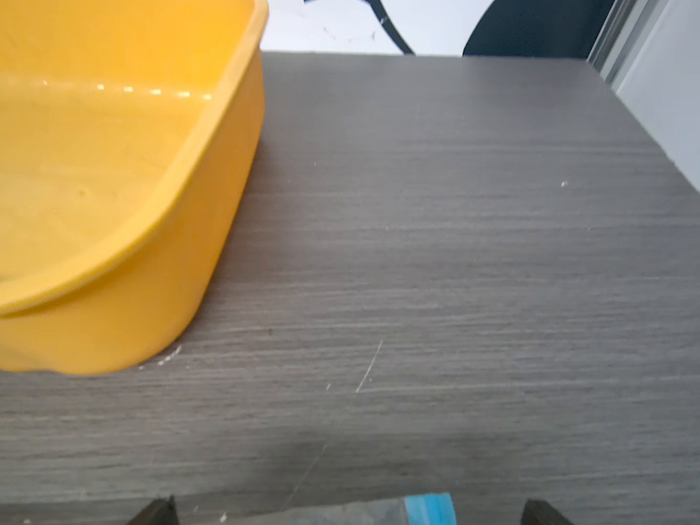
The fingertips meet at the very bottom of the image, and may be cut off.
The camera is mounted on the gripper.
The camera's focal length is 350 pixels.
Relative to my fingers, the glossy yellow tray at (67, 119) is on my left.
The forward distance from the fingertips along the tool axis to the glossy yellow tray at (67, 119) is 0.200 m.
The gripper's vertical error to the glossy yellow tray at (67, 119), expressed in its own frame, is 0.092 m up.
